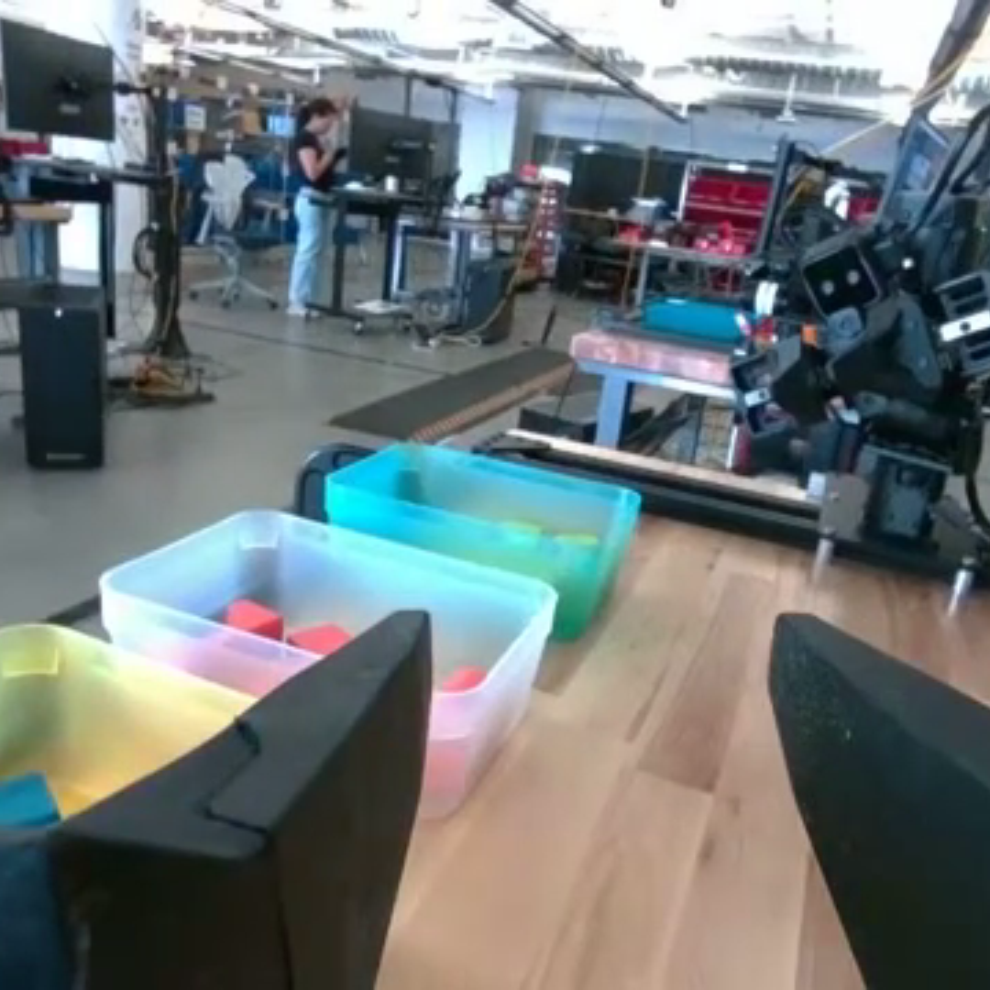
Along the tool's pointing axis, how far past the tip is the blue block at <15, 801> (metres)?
Approx. 0.148 m

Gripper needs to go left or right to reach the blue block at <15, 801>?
Left

